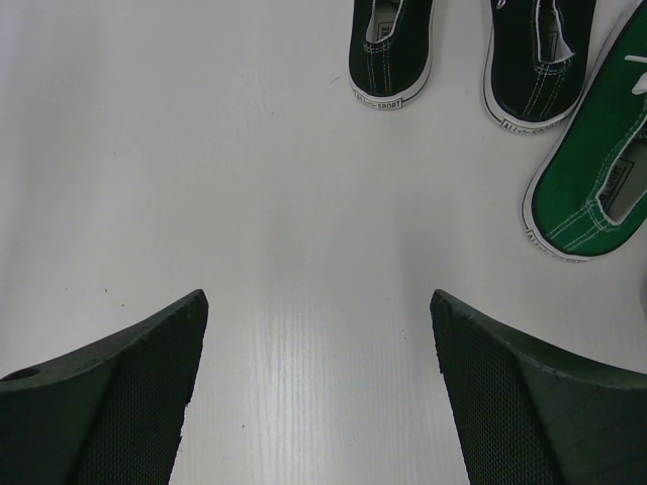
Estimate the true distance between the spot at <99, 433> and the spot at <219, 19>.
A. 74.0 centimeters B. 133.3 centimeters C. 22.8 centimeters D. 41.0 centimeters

D.

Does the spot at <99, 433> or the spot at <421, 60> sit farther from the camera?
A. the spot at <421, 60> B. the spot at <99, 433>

A.

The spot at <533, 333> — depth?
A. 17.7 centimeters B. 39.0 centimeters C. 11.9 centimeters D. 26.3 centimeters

D.

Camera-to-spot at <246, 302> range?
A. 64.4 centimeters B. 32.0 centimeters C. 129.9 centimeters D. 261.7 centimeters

B.

